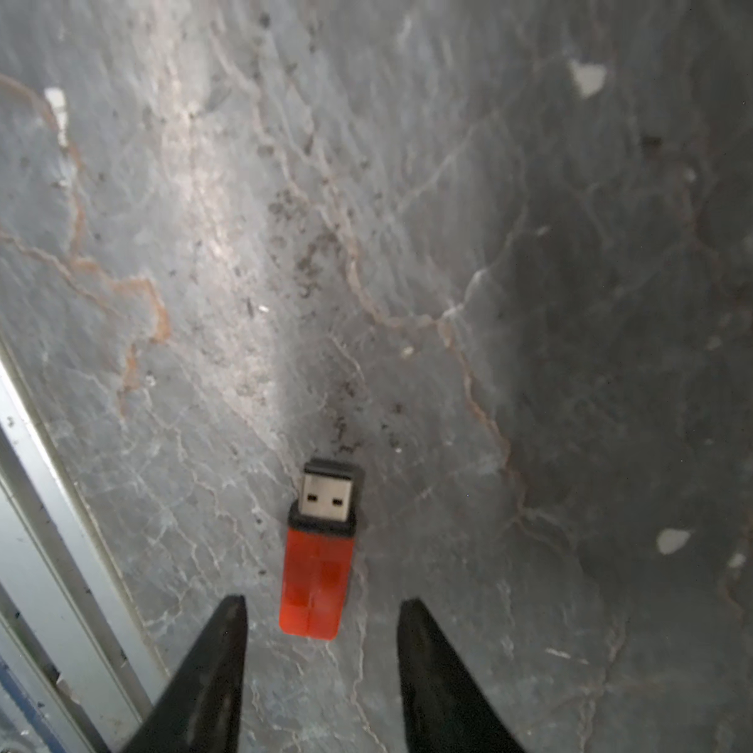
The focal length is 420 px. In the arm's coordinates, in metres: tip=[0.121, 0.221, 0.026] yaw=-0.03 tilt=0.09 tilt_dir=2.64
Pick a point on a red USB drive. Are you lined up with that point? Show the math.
Red USB drive: pixel (320, 566)
Going straight down, the gripper lands at: (337, 563)
Error right in the picture: about -0.005 m
Error up in the picture: about -0.002 m
Picture right, in the arm's axes = (cos(yaw), sin(yaw)) = (cos(-0.03), sin(-0.03)) = (1.000, -0.030)
Picture up, in the arm's axes = (-sin(yaw), cos(yaw)) = (0.030, 1.000)
Move = error right * picture right + error up * picture up = -0.005 * (1.000, -0.030) + (-0.002) * (0.030, 1.000) = (-0.005, -0.002) m
Target = tip + move = (0.121, 0.221) + (-0.005, -0.002) = (0.116, 0.219) m
Length of the move = sqrt((-0.005)^2 + (-0.002)^2) = 0.005 m
Lined up (within 0.02 m)? 0.005 < 0.02, so yes
